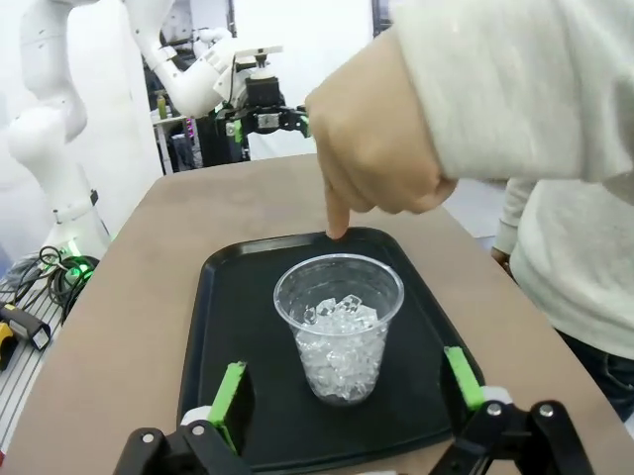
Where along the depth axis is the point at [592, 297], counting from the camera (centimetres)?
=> About 33.2 cm.
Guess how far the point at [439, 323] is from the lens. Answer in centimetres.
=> Depth: 33.6 cm.
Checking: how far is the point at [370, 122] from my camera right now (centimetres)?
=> It's about 14.1 cm away.
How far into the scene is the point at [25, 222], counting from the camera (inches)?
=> The point at [25, 222] sits about 68.2 in away.
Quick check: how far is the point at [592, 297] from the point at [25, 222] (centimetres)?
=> My estimate is 253.1 cm.
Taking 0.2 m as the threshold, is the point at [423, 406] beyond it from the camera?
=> yes
